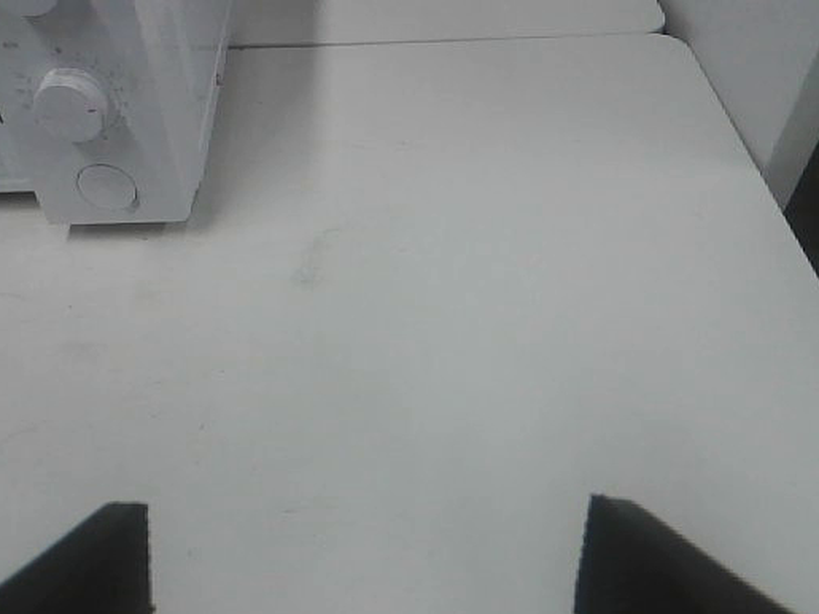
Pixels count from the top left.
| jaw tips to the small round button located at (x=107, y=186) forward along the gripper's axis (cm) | 39.9 |
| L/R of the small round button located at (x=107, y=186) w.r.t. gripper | left |
